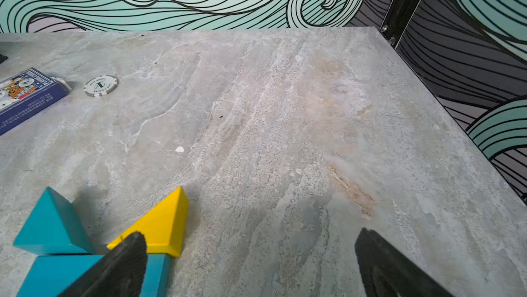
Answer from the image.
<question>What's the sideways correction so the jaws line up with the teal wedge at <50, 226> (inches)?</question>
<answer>5.3 inches to the left</answer>
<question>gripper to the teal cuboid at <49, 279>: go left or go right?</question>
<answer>left</answer>
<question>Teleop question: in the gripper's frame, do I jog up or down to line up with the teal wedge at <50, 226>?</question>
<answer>down</answer>
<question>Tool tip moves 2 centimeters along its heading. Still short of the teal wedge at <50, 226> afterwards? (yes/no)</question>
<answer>yes</answer>
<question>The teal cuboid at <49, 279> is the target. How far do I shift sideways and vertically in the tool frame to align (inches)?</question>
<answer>4.9 inches to the left, 1.8 inches down</answer>
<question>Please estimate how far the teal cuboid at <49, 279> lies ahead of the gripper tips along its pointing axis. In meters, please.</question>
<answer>approximately 0.019 meters</answer>
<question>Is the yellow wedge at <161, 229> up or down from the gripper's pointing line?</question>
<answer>down</answer>
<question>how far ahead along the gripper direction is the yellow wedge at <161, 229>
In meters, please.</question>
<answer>approximately 0.042 meters</answer>
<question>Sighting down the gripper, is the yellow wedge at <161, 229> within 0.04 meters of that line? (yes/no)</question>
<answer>no</answer>
